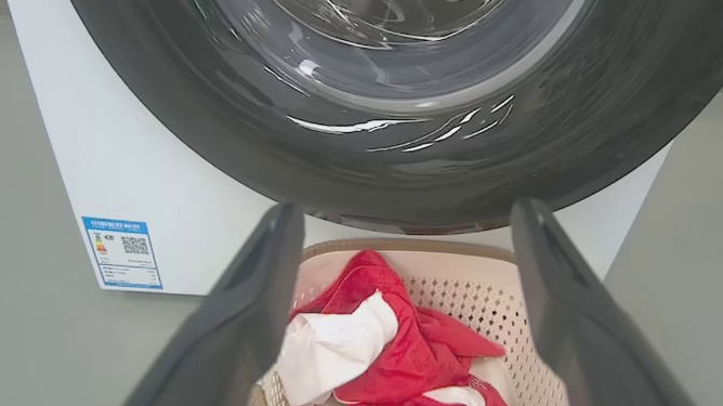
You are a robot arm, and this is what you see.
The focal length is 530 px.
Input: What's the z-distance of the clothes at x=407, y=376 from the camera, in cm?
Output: 52.3 cm
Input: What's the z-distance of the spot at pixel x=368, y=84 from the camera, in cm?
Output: 47.5 cm
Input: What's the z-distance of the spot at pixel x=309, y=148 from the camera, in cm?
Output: 47.4 cm
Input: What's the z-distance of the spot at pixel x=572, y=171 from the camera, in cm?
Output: 41.8 cm
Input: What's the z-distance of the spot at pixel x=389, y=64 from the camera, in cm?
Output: 47.9 cm
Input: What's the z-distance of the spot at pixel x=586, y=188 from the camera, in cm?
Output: 40.6 cm
